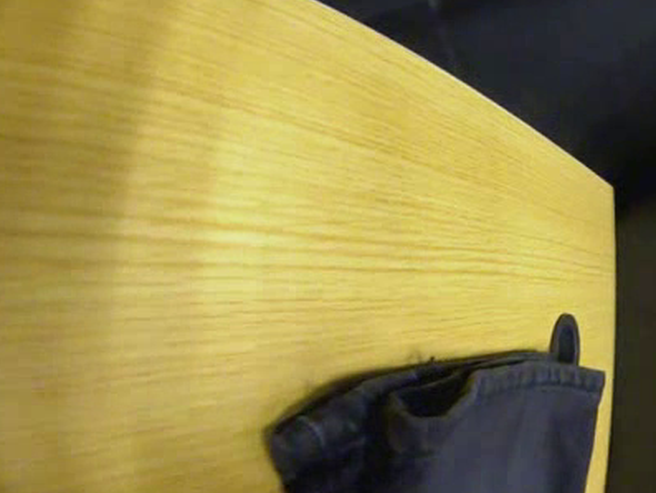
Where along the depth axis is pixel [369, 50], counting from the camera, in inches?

Estimated at 8.0 inches.

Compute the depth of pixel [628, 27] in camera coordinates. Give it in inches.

Somewhere near 15.0 inches.

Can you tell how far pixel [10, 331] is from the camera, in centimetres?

About 10.5 centimetres.

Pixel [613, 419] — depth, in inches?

I'd say 15.1 inches.

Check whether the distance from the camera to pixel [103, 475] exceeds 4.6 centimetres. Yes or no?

yes

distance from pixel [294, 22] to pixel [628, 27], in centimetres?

Approximately 36.7 centimetres.

